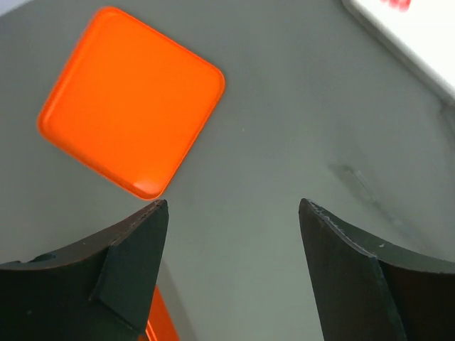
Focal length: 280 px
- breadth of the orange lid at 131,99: 18.5 centimeters
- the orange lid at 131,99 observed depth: 33.7 centimeters
